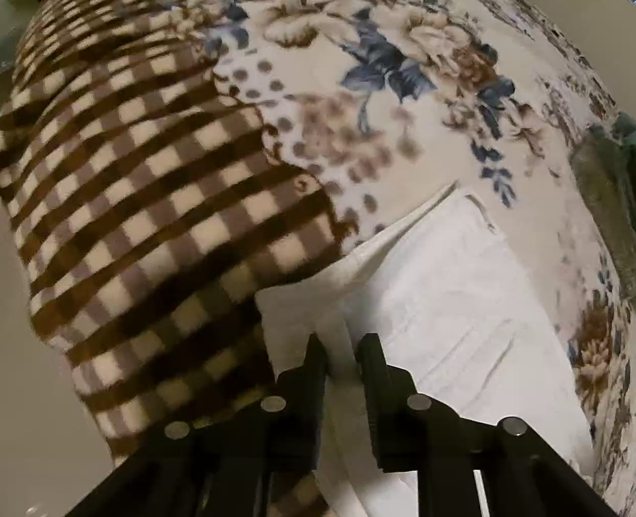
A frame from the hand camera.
Q: What's the distance between point (237, 249) and point (256, 181) in centimetres? Answer in JSON.
A: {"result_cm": 4.5}
Q: What's the depth of point (221, 97) in this frame in centimetres? Answer in JSON.
A: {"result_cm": 19.4}
Q: What depth does the camera see point (536, 409) at in centimetres? Answer in JSON.
A: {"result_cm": 18.7}
Q: Quick one: depth of point (403, 276) in centimetres? Answer in JSON.
A: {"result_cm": 17.2}
Q: Point (237, 249) is how far from the camera in centimetres? Answer in JSON.
A: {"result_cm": 17.2}
Q: Point (256, 181) closer than 24 cm to the lens? Answer in JSON.
A: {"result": true}
Q: distance from camera to point (401, 507) in centimetres? Answer in JSON.
A: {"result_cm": 14.1}
